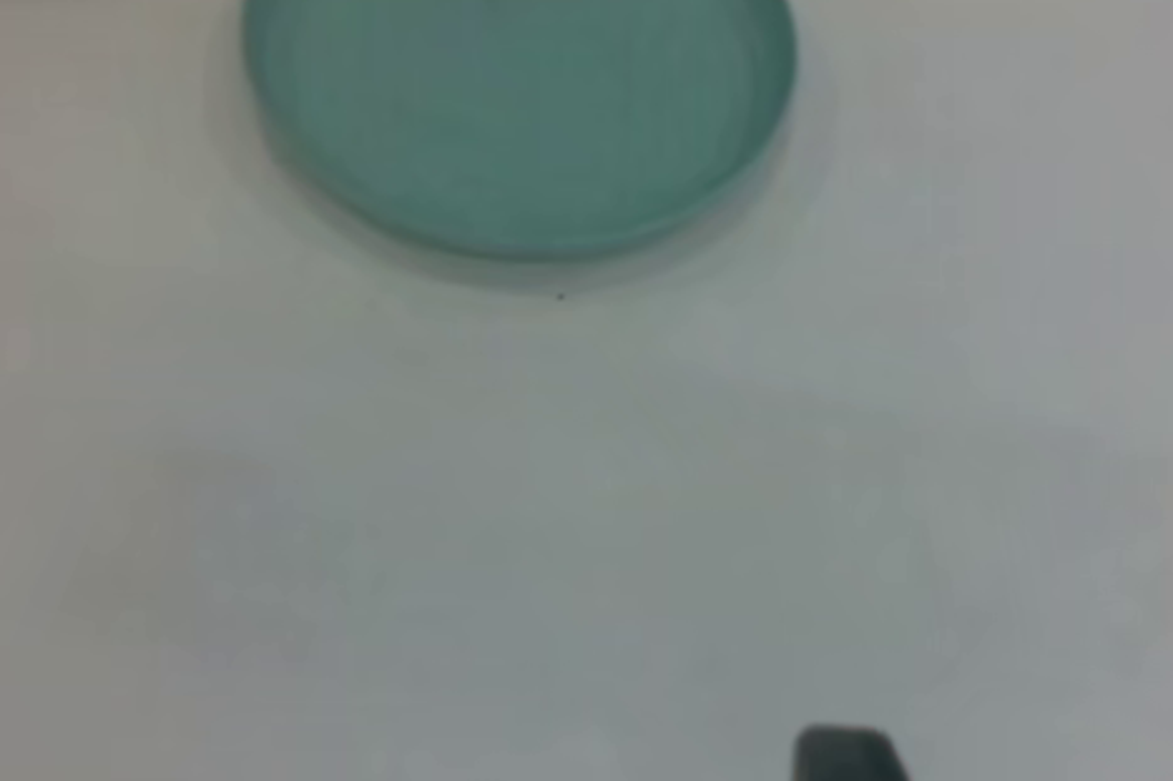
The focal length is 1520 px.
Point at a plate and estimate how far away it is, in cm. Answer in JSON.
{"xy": [521, 48], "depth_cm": 57.9}
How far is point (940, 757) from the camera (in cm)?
45.1
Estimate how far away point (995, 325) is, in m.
0.533
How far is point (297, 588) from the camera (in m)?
0.467
